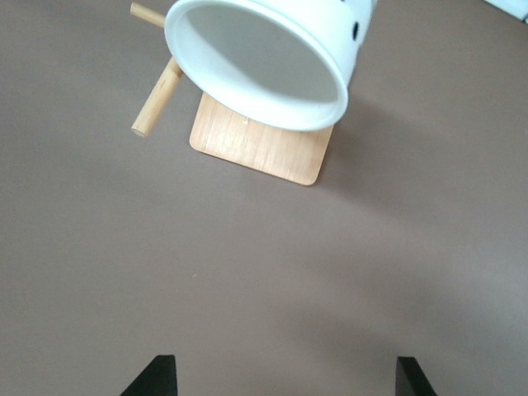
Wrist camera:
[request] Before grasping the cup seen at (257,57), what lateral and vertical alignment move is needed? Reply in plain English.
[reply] 1.9 cm left and 15.9 cm up, roughly.
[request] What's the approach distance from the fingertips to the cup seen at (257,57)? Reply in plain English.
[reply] About 6.3 cm, forward only.
